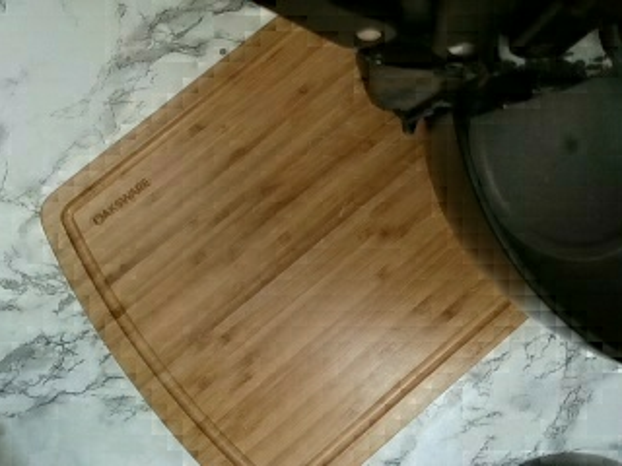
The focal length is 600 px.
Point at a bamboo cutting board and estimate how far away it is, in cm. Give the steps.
Location: (273, 263)
Edge pixels: (158, 113), (403, 424)
Apparent size = √((403 − 158)² + (424 − 113)²) = 396 px
Real size ≈ 29.7 cm
Distance from the camera = focal length × real size / apparent size = 600 × 29.7 / 396 = 45.0 cm
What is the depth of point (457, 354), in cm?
41.4
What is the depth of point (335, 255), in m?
0.433
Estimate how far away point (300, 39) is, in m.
0.470
